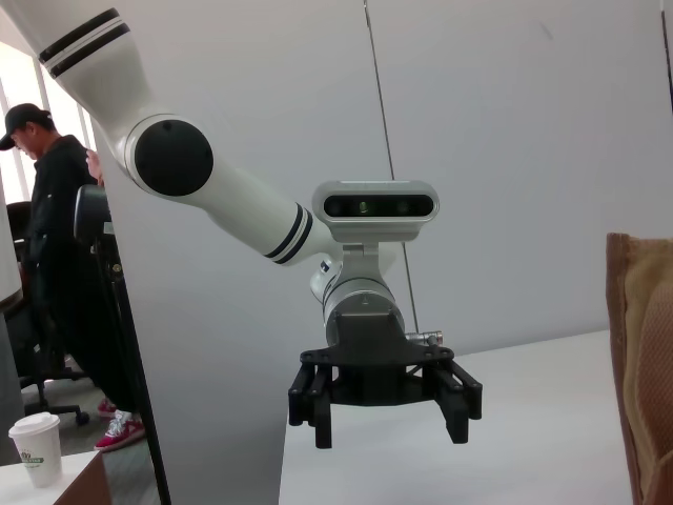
(1) Give the depth of the point at <437, 103> relative to the camera. [m] Tell me briefly.
Solution: Somewhere near 0.87m.
(2) Say how far the point at <24, 363> is from the point at <467, 465>. [m] Tell me briefly.
Solution: Best guess: 2.56m.
(3) What is the Euclidean distance between the point at <135, 440> and the point at <437, 103>? [m] Answer in a sentence.
Solution: That's roughly 1.97m.
(4) Say whether the point at <17, 61> sits closer to the lens than the point at <135, 440> does.
Solution: No
(5) How far is the point at <72, 420> from me, looking through this camera? [m] Answer in a sentence.
Solution: Its depth is about 2.67m.
(6) Taking depth into account, what's the distance between the point at <72, 420> and the point at <17, 61>? [m] Answer in a sentence.
Solution: I get 2.00m.
(7) Which one is more distant from the lens: the point at <467, 465> or the point at <446, 105>? Answer in a sentence.
Solution: The point at <446, 105> is the more distant one.
